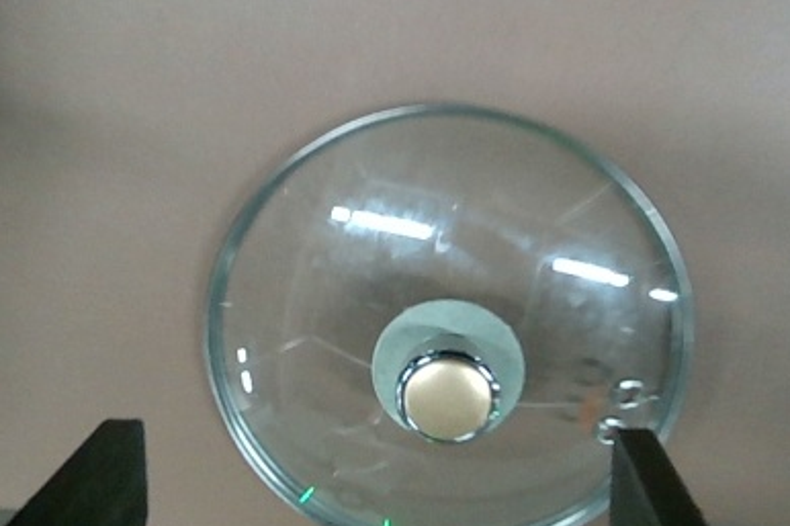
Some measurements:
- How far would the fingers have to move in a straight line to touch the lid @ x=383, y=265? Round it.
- 9 inches
